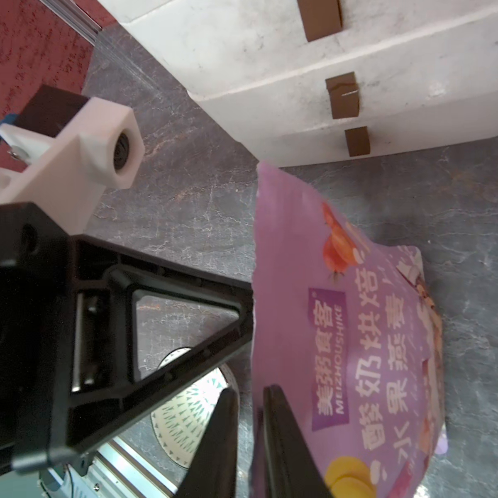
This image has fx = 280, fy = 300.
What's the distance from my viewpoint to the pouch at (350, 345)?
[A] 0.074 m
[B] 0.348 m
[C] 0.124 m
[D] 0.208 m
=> [C]
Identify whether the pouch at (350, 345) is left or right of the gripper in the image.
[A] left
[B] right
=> [B]
